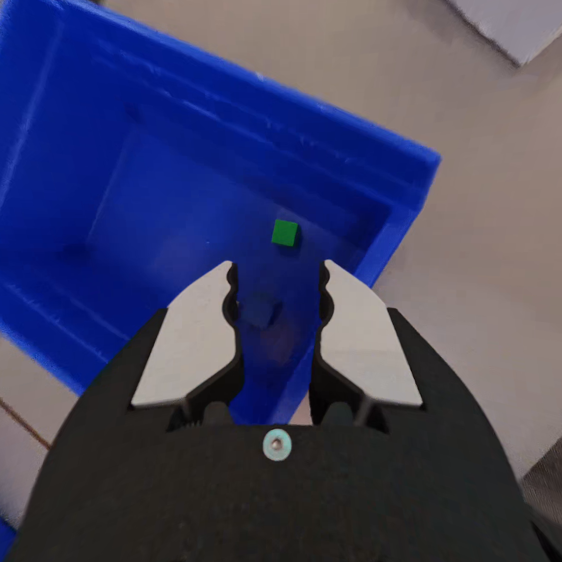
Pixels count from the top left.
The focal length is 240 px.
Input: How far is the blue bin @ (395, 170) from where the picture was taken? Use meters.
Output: Roughly 0.123 m
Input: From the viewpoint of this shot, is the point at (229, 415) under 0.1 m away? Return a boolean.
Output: True
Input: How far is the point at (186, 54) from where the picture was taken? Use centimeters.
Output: Roughly 12.7 cm
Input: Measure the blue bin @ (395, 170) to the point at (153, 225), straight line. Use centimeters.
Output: Roughly 23.2 cm
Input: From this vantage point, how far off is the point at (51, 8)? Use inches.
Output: Roughly 6.3 in
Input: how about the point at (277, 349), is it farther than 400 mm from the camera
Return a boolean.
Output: False
